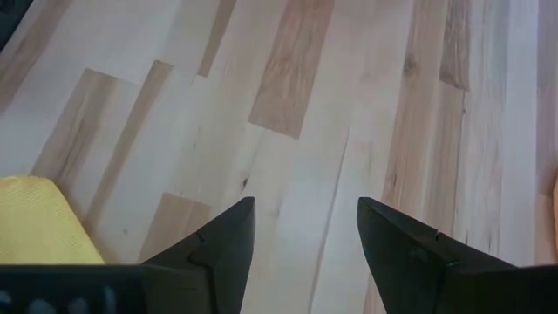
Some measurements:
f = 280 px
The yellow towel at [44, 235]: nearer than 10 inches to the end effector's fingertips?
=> Yes
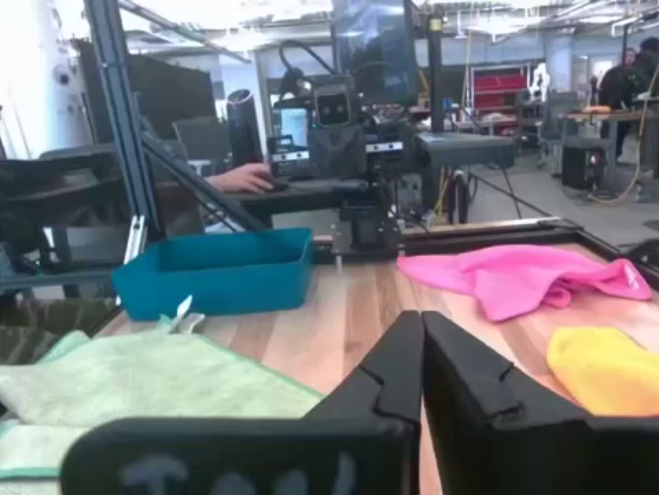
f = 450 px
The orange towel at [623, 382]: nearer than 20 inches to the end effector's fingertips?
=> Yes
